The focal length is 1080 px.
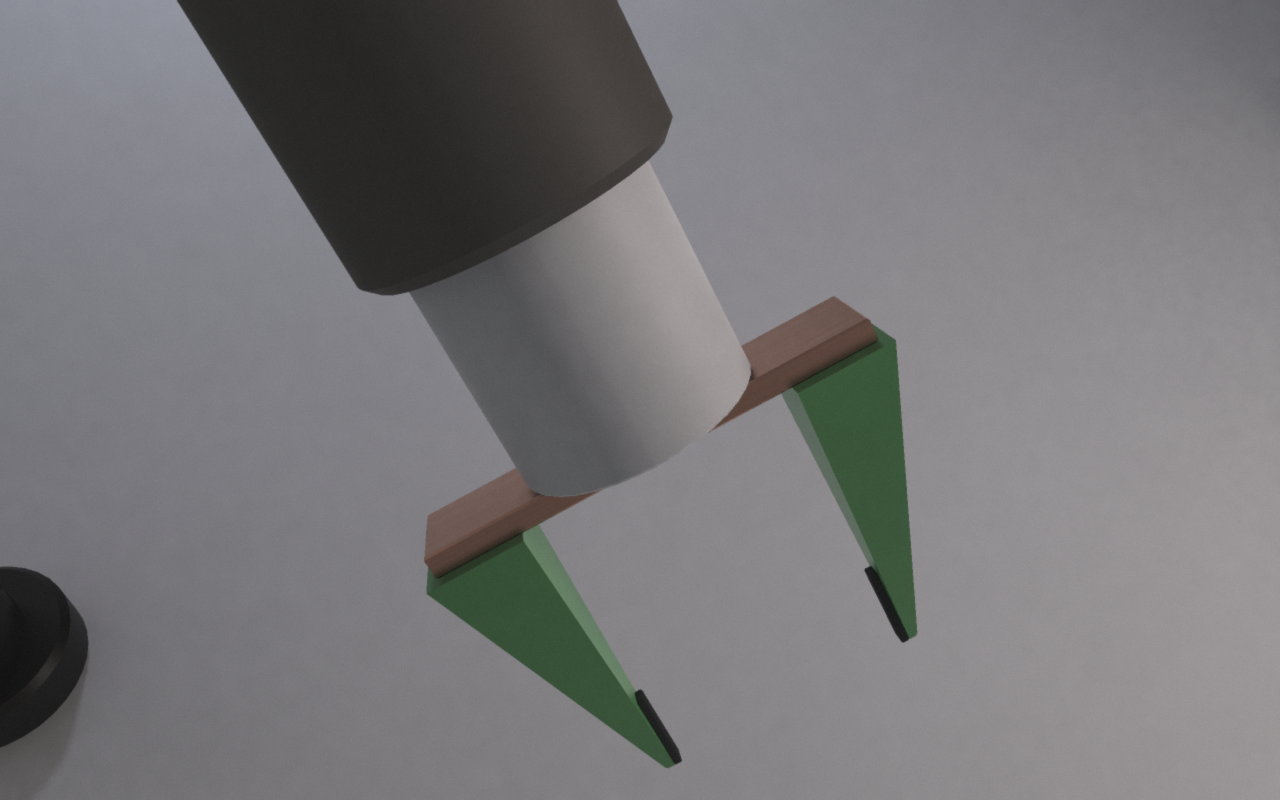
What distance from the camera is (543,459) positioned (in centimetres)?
22.2

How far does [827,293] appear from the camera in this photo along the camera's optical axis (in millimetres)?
842

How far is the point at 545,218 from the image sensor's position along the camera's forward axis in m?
0.192

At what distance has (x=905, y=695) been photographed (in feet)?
2.064

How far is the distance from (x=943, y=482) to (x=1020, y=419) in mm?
84

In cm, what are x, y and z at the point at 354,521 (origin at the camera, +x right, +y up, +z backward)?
(-18.6, -7.9, -70.3)

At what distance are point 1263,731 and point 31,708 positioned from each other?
69.3cm

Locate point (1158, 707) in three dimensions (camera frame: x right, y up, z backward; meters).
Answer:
(0.300, -0.178, -0.626)

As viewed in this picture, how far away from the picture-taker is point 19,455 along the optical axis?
0.735 metres

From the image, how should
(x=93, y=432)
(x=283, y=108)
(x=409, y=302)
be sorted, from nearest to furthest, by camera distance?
(x=283, y=108)
(x=93, y=432)
(x=409, y=302)

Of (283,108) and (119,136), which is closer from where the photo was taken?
(283,108)

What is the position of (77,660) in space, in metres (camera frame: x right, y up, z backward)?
(-0.325, -0.151, -0.625)

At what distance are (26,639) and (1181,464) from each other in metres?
0.733

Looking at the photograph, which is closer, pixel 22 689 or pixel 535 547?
pixel 535 547

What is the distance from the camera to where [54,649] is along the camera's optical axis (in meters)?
0.606

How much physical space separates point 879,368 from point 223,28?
14.4cm

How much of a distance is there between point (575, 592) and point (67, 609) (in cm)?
48.6

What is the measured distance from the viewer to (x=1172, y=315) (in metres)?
0.829

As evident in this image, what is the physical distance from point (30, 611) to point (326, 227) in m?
0.529

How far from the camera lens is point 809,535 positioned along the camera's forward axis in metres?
0.699

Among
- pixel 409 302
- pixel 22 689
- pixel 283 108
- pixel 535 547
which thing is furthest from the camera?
pixel 409 302

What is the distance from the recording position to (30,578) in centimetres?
63.5

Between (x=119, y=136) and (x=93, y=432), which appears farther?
(x=119, y=136)
